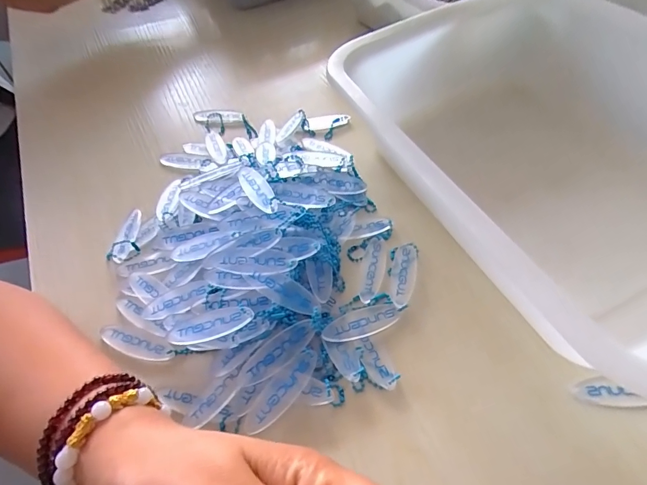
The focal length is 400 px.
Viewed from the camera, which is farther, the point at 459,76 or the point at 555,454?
the point at 459,76

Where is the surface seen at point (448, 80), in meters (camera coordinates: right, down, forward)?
(0.120, -0.154, 0.384)

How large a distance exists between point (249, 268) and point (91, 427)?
12.2 centimetres

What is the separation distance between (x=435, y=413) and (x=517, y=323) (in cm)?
8.0

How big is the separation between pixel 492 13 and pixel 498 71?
5.2 cm

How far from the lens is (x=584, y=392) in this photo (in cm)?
23.6

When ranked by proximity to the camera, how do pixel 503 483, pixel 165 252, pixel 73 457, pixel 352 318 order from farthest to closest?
pixel 165 252 → pixel 352 318 → pixel 503 483 → pixel 73 457

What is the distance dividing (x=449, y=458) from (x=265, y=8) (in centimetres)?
63.4

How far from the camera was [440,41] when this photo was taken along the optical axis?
37.0 cm

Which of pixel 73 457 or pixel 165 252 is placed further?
pixel 165 252

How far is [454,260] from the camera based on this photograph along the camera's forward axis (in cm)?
29.1

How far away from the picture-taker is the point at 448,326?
0.263 m

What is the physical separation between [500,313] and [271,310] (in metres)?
0.149

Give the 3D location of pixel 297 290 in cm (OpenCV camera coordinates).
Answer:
(-1.6, 3.1, 25.5)

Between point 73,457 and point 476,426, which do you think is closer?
point 73,457

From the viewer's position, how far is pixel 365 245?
0.310 meters

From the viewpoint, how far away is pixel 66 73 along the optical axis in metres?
0.665

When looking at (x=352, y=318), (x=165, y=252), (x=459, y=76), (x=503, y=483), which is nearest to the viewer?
(x=503, y=483)

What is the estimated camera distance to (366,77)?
1.144 ft

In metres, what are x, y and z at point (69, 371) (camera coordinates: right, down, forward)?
(-0.133, 0.068, 0.210)

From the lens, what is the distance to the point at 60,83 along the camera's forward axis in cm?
67.6

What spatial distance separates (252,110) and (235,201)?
0.191 m

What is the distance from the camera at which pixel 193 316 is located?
261 mm
